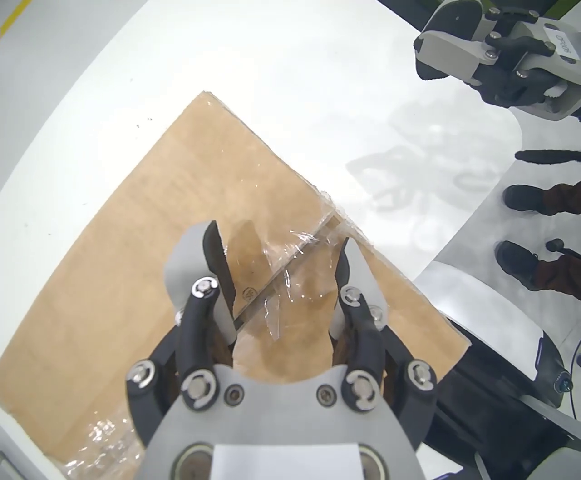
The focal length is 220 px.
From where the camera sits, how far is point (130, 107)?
1.036 feet

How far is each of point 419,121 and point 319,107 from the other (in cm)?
14.1

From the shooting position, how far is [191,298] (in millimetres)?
82

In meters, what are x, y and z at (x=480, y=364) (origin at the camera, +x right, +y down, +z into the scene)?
(0.566, 0.348, 0.574)

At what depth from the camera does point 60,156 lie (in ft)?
1.056

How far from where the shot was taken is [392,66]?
29.5 centimetres

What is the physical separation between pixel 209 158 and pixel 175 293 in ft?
0.306

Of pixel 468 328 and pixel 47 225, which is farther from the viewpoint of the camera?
pixel 468 328

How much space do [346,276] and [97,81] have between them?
479mm

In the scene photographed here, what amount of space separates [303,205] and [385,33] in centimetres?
35.6

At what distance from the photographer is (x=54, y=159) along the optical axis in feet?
1.057

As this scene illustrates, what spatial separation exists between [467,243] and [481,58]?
95.8 centimetres

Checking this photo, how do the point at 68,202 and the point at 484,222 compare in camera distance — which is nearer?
the point at 68,202

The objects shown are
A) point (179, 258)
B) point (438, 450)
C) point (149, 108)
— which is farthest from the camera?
point (438, 450)

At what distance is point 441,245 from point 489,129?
0.595ft

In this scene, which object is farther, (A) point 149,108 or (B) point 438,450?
(B) point 438,450

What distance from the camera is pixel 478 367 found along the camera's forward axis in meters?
0.575

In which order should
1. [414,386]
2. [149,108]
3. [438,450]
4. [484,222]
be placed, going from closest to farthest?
[414,386], [149,108], [438,450], [484,222]

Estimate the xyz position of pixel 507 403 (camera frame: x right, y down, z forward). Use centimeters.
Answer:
(58.8, 42.1, 49.7)

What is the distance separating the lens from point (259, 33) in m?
0.306

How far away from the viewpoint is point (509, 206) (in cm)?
80.3

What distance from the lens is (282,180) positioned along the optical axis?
0.134 metres

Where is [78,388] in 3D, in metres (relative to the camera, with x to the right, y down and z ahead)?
(-0.154, 0.110, 0.149)
